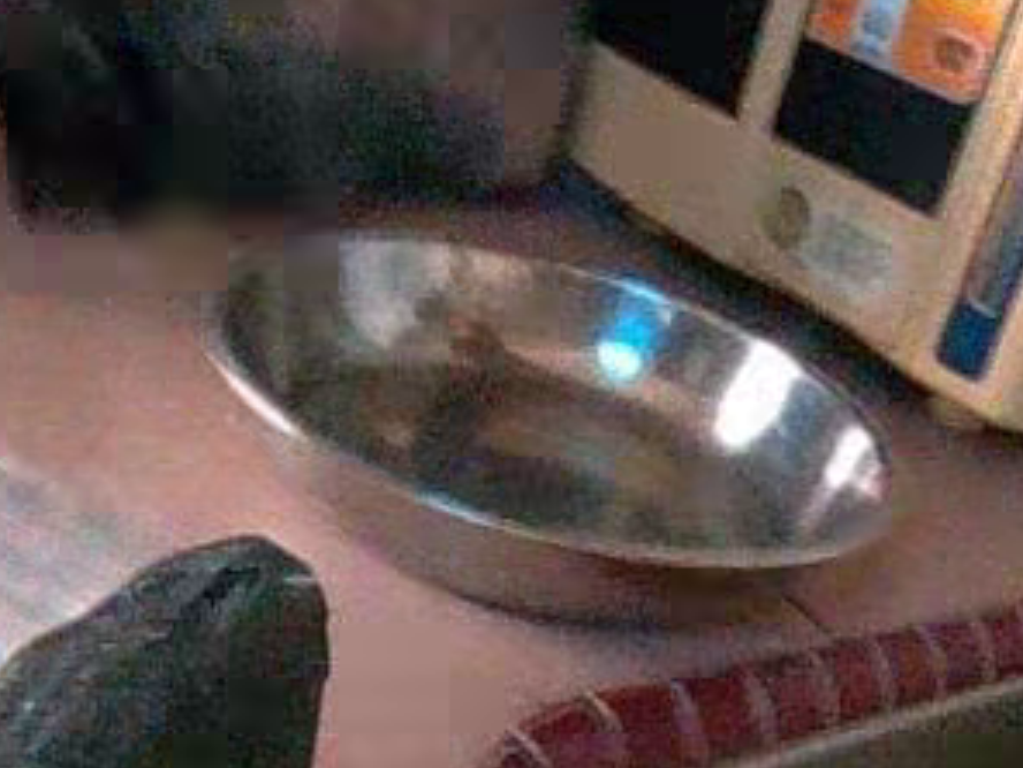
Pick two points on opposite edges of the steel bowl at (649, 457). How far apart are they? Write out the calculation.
Real size ≈ 14.6 cm
Opposite edges: (226, 376), (885, 503)
Size in pixels = √((885 − 226)² + (503 − 376)²) = 671 px
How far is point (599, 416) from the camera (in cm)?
37.4
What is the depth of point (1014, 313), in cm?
38.4
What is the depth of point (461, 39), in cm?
46.0
